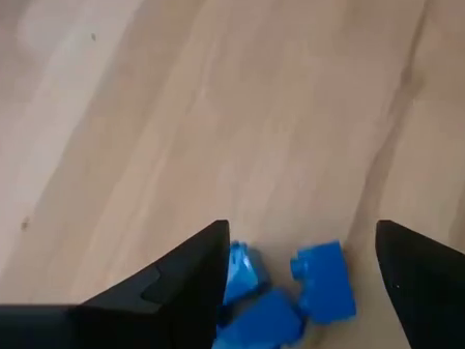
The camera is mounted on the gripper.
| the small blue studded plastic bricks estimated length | 34 mm. |
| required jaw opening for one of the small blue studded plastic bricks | 22 mm. |
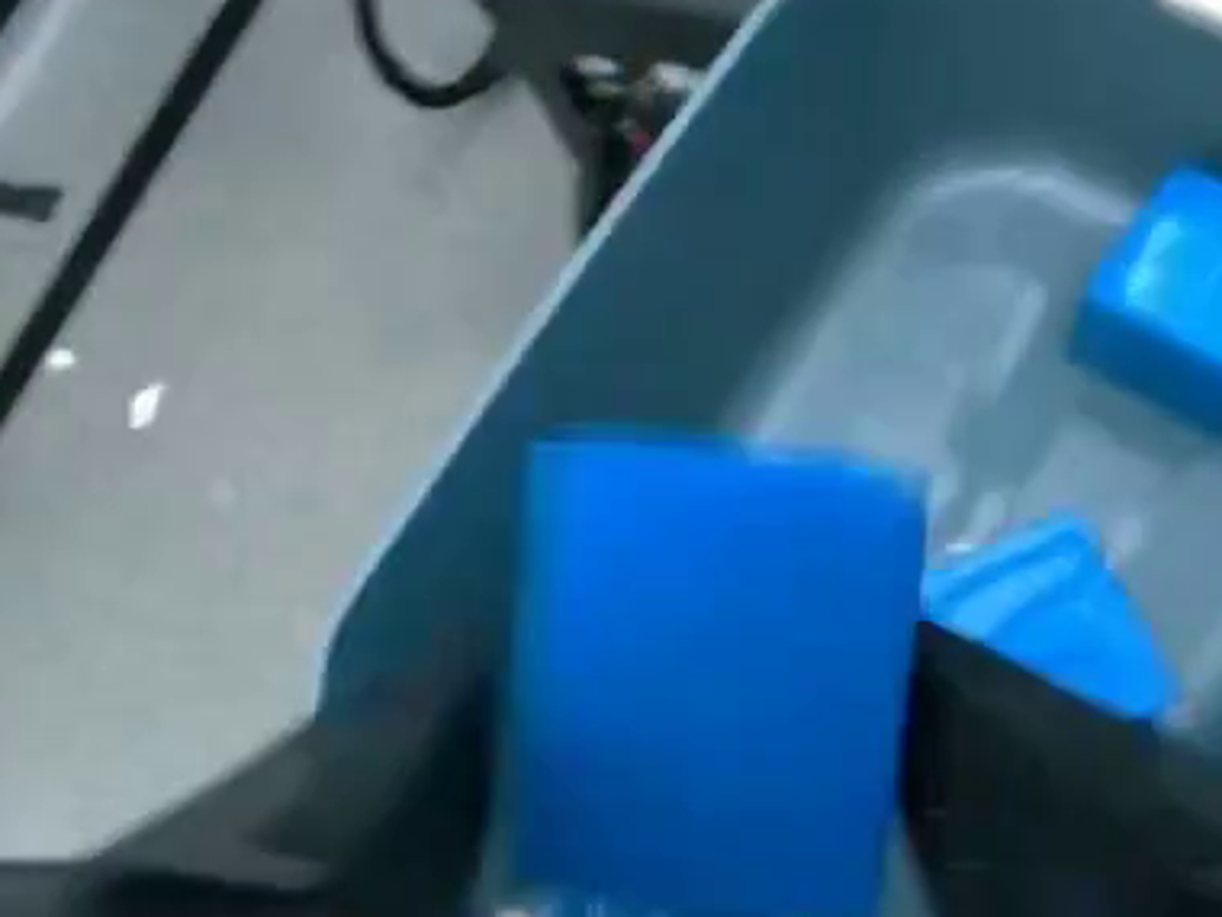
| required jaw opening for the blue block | 34 mm. |
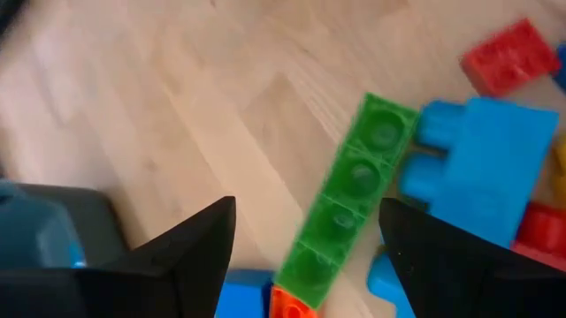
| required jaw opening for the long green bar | 30 mm. |
